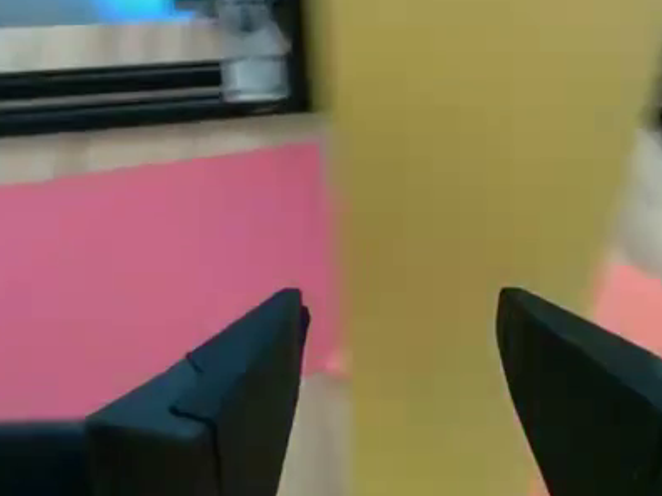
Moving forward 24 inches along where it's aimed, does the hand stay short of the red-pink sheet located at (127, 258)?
No
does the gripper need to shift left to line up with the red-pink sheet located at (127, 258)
Yes
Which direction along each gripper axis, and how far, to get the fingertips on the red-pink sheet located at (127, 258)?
Left by 7.7 inches, down by 4.7 inches and forward by 11.9 inches
